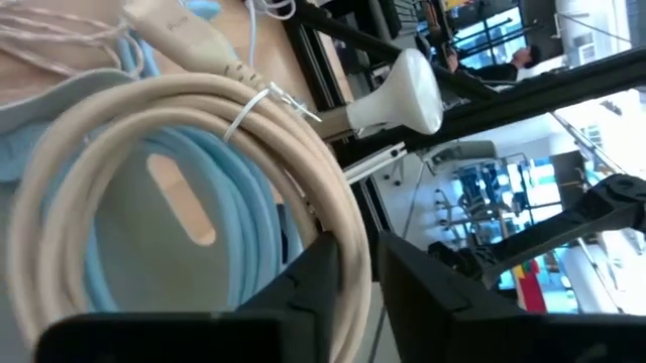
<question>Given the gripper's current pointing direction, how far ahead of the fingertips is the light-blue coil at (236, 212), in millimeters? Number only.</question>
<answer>22</answer>
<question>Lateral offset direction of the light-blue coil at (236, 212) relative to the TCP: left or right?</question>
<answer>left</answer>
